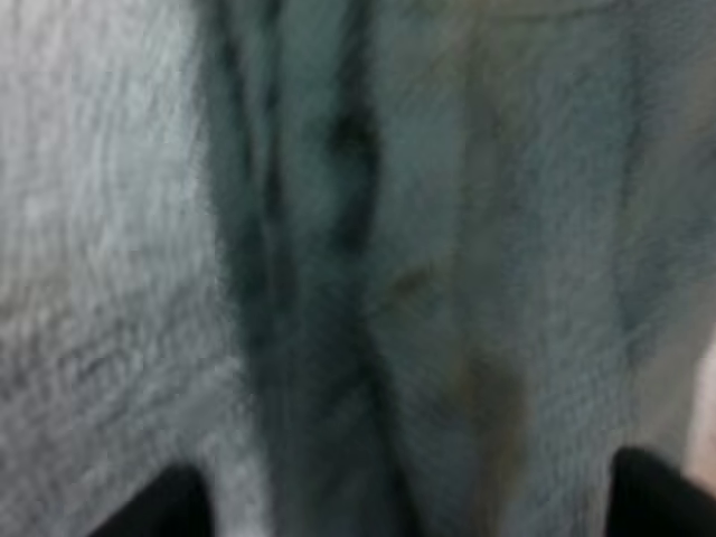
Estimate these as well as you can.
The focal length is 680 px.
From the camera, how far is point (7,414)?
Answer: 11 cm
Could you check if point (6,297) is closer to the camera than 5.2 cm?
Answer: No
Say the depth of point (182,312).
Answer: 13 cm
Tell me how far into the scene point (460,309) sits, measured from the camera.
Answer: 14 cm
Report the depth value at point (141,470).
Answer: 13 cm
